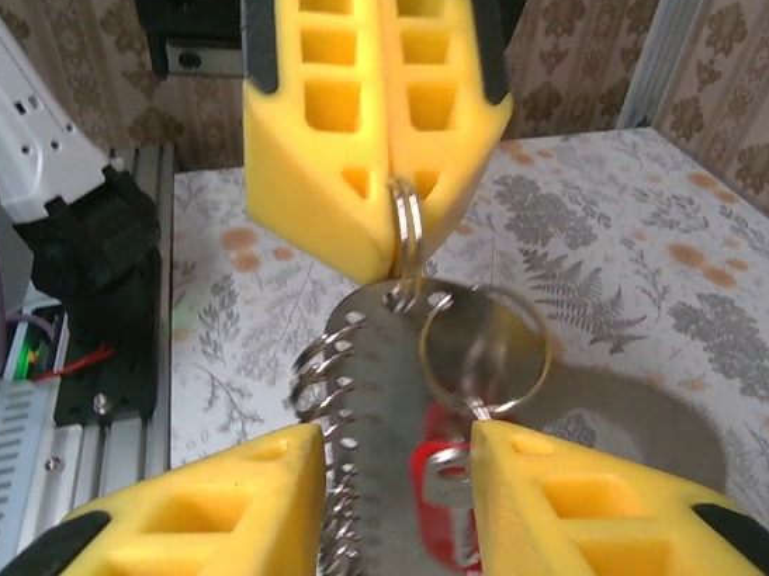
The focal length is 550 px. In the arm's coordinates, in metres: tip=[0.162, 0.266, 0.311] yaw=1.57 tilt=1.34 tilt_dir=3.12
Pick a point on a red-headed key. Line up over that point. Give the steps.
Red-headed key: pixel (451, 499)
Where the gripper would land: (391, 501)
Gap right in the image ≈ 0.011 m
Gap up in the image ≈ -0.001 m
Image right, in the arm's axes = (cos(yaw), sin(yaw)) = (cos(1.57), sin(1.57)) = (0.001, 1.000)
Image up, in the arm's axes = (-sin(yaw), cos(yaw)) = (-1.000, 0.001)
Move = gap right * image right + gap up * image up = 0.011 * (0.001, 1.000) + (-0.001) * (-1.000, 0.001) = (0.001, 0.011) m
Target = tip + move = (0.162, 0.266) + (0.001, 0.011) = (0.163, 0.277) m
Length of the move = sqrt(0.001^2 + 0.011^2) = 0.011 m
Already lined up (within 0.02 m)? 0.011 < 0.02, so yes
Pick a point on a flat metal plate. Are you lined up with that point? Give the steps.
Flat metal plate: pixel (395, 394)
Where the gripper would land: (391, 501)
Gap right in the image ≈ -0.001 m
Gap up in the image ≈ 0.011 m
Image right, in the arm's axes = (cos(yaw), sin(yaw)) = (cos(1.57), sin(1.57)) = (0.001, 1.000)
Image up, in the arm's axes = (-sin(yaw), cos(yaw)) = (-1.000, 0.001)
Move = gap right * image right + gap up * image up = -0.001 * (0.001, 1.000) + 0.011 * (-1.000, 0.001) = (-0.011, -0.001) m
Target = tip + move = (0.162, 0.266) + (-0.011, -0.001) = (0.151, 0.265) m
Length of the move = sqrt((-0.011)^2 + (-0.001)^2) = 0.011 m
Lined up (within 0.02 m)? 0.011 < 0.02, so yes
